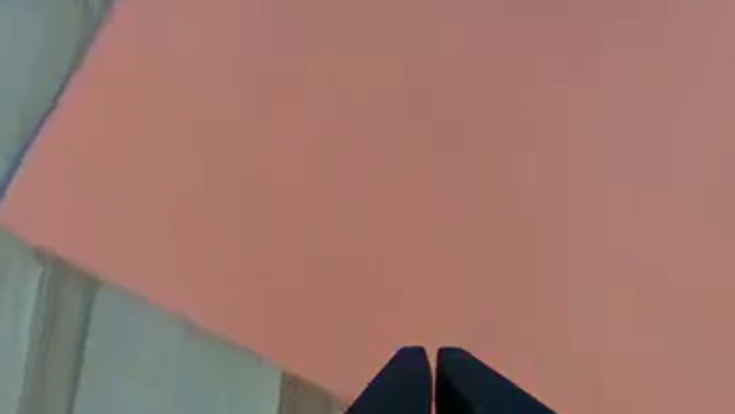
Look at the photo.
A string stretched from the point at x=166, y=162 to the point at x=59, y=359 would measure 7.8 centimetres.
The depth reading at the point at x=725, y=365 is 25.9 centimetres.
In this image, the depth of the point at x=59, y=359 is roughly 22.8 centimetres.
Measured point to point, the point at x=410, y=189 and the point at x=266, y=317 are 7.1 centimetres apart.
